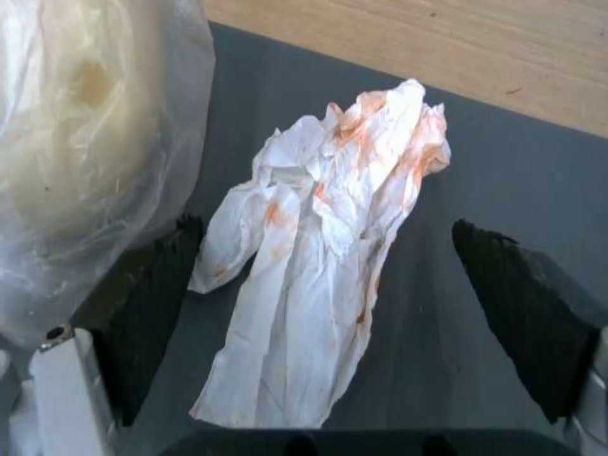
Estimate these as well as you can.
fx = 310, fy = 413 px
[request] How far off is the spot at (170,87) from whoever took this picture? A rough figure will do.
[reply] 0.10 m
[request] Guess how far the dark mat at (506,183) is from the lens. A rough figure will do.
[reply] 0.16 m
